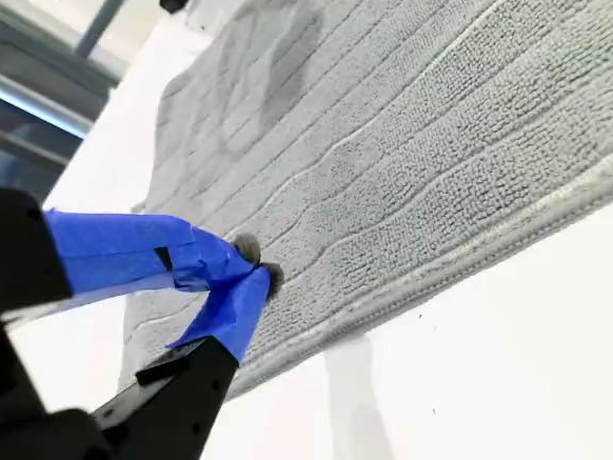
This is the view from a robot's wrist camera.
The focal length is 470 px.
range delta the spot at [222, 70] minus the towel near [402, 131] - 0.148 meters.
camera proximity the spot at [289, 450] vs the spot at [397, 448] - The spot at [397, 448].
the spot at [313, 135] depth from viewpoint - 0.203 meters.
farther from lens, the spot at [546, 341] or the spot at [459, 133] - The spot at [459, 133].
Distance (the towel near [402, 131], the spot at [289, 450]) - 0.111 meters.
